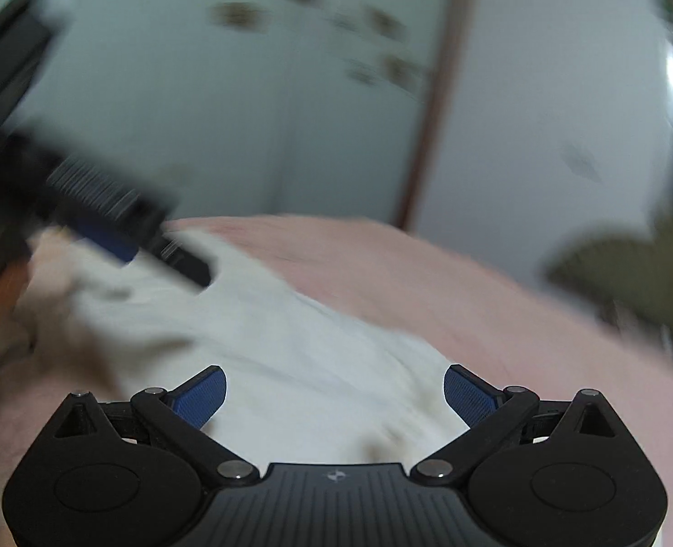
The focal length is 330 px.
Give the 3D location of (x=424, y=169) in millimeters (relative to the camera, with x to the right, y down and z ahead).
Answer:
(462, -550, 1708)

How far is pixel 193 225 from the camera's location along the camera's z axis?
493 mm

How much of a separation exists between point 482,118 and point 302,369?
1630 millimetres

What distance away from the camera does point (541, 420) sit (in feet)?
0.244

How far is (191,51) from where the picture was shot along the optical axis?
685 mm

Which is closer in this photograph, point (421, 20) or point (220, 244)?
point (220, 244)

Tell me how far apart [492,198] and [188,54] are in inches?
55.28

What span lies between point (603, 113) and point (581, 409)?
168.6 cm

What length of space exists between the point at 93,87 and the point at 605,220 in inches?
73.20

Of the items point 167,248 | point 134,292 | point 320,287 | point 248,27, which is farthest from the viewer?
point 248,27

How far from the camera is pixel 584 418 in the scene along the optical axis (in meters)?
0.067

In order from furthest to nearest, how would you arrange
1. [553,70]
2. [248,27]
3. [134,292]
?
[553,70], [248,27], [134,292]

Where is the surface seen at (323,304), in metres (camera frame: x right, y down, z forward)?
(-0.014, 0.035, 0.376)

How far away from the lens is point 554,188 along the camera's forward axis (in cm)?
129.0

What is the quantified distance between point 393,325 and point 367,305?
4.3cm

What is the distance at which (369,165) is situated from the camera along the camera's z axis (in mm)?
1469

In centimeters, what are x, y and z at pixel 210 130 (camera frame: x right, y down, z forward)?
(-35.4, -40.5, 85.4)

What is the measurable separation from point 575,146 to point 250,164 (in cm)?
137.7

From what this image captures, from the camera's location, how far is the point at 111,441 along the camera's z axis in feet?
0.177

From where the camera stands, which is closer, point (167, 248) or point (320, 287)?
point (167, 248)

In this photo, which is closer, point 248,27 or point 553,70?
point 248,27

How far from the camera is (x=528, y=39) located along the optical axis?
46.48 inches

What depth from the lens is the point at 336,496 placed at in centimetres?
4.7
